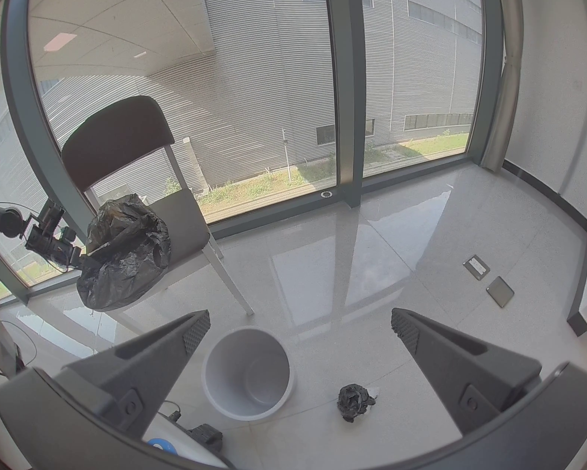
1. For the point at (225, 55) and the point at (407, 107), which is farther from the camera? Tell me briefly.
My answer is the point at (407, 107).
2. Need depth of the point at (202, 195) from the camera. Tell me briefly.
I'd estimate 94.6cm.
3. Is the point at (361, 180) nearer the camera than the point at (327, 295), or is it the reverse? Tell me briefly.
The point at (327, 295).
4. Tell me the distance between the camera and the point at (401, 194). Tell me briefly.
113.0cm, roughly.
